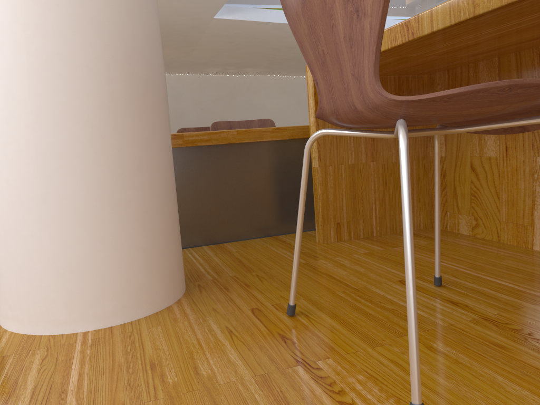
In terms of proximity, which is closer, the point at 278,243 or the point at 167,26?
the point at 278,243

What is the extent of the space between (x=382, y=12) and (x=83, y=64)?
595 millimetres

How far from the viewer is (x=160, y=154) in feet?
3.44

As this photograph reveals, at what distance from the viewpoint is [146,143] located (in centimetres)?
101

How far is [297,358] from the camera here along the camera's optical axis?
2.51 ft

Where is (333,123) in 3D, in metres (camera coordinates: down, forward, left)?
(-0.14, 0.81, -0.11)

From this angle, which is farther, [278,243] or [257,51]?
[257,51]

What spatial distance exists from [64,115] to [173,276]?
42cm

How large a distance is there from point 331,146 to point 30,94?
95 cm

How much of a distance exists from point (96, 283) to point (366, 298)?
1.87 feet

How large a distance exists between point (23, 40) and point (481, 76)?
1.24m

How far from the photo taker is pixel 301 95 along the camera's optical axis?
43.9 ft

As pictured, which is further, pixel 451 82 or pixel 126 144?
pixel 451 82

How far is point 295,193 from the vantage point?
5.93ft

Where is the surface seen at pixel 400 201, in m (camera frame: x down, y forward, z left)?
(0.00, 1.67, -0.47)

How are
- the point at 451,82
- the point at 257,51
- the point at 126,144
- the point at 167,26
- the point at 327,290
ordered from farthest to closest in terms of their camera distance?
the point at 257,51 → the point at 167,26 → the point at 451,82 → the point at 327,290 → the point at 126,144

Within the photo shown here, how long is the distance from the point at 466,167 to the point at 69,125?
1.21 metres

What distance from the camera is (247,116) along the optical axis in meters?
12.9

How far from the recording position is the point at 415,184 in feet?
5.54

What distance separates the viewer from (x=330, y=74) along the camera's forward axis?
0.74m

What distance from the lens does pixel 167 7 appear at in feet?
23.6

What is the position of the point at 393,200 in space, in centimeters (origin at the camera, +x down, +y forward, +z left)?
(-1, 166, -44)

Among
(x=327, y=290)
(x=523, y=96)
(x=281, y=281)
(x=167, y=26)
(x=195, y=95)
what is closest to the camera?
(x=523, y=96)
